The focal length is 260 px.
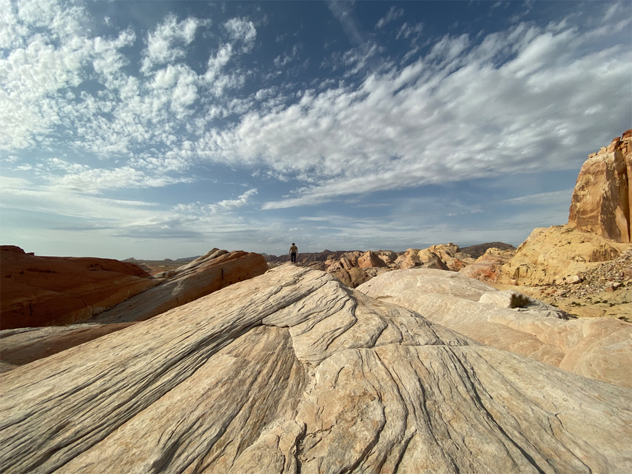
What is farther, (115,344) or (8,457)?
(115,344)

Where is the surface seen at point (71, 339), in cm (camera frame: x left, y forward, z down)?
(957, 1026, 399)

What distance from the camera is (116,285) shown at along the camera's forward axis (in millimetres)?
19719

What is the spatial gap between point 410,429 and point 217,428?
319cm

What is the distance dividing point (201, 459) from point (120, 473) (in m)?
1.04

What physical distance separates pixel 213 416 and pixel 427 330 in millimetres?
5948

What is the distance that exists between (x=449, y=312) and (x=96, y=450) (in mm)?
14402

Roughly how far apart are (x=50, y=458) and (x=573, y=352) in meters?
13.0

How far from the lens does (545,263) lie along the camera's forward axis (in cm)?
2858

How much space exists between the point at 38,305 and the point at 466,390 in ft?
74.0

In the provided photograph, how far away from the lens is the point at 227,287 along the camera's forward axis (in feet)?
35.9

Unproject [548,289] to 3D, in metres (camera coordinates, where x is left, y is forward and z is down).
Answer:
(-21.31, 24.08, 4.78)

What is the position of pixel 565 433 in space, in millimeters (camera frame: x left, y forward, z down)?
(-4224, 4445, 3335)

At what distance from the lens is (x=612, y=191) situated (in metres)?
27.7

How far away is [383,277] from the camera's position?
21.2m

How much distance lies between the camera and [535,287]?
25734 millimetres

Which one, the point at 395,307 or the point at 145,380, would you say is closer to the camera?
the point at 145,380

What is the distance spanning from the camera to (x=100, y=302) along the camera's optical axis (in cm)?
1834

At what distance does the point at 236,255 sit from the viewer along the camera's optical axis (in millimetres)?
29531

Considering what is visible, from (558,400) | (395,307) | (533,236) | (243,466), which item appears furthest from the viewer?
(533,236)

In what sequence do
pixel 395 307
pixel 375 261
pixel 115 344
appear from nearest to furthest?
1. pixel 115 344
2. pixel 395 307
3. pixel 375 261

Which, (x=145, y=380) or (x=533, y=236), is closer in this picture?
(x=145, y=380)

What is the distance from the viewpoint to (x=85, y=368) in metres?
5.93
